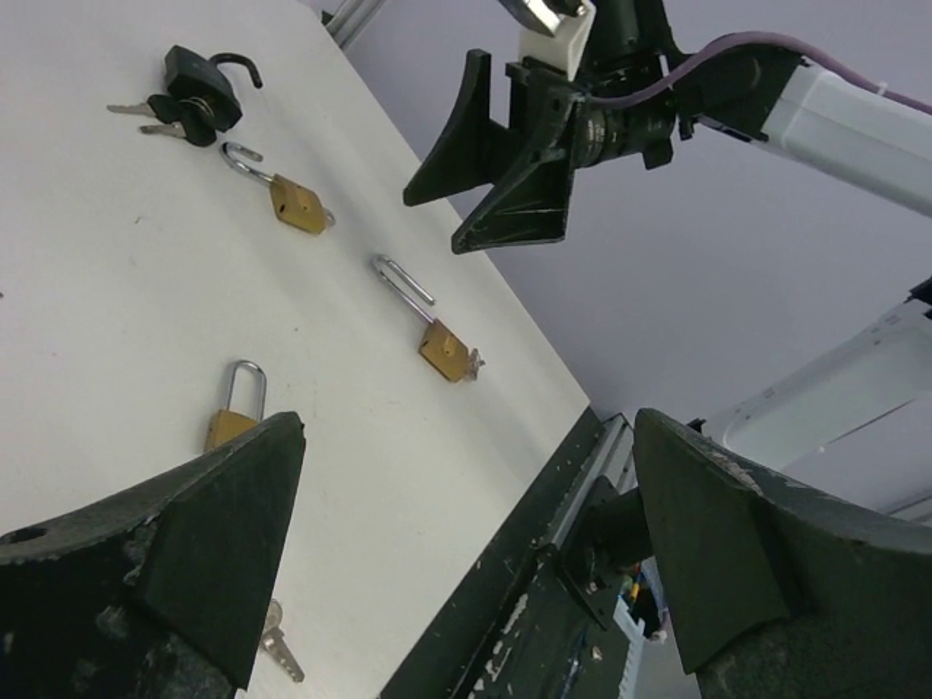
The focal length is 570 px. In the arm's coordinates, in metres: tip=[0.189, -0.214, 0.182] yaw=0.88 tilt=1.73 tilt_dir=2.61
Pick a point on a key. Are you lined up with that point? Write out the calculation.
Key: pixel (286, 663)
Going straight down, the gripper lands at: (148, 649)
Offset right in the image: about 0.060 m
Offset up in the image: about 0.013 m, after correcting for the viewing angle (in raw pixels, the point is below the landing spot)
Image right, in the arm's axes = (cos(yaw), sin(yaw)) = (cos(0.88), sin(0.88)) = (0.637, 0.771)
Image up, in the arm's axes = (-sin(yaw), cos(yaw)) = (-0.771, 0.637)
Move = offset right * image right + offset up * image up = 0.060 * (0.637, 0.771) + 0.013 * (-0.771, 0.637) = (0.028, 0.055) m
Goal = tip + move = (0.189, -0.214) + (0.028, 0.055) = (0.217, -0.159) m
Distance to move = sqrt(0.028^2 + 0.055^2) = 0.062 m
Lined up (within 0.02 m)? 0.062 >= 0.02, so no
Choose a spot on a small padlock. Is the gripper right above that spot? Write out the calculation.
Small padlock: pixel (227, 423)
Going straight down, the gripper lands at: (148, 649)
Offset right in the image: about -0.013 m, after correcting for the viewing angle (in raw pixels, the point is right of the landing spot)
Offset up in the image: about 0.110 m
Image right, in the arm's axes = (cos(yaw), sin(yaw)) = (cos(0.88), sin(0.88)) = (0.637, 0.771)
Image up, in the arm's axes = (-sin(yaw), cos(yaw)) = (-0.771, 0.637)
Move = offset right * image right + offset up * image up = -0.013 * (0.637, 0.771) + 0.110 * (-0.771, 0.637) = (-0.093, 0.060) m
Goal = tip + move = (0.189, -0.214) + (-0.093, 0.060) = (0.096, -0.154) m
Distance to move = sqrt((-0.093)^2 + 0.060^2) = 0.111 m
Lined up (within 0.02 m)? 0.111 >= 0.02, so no
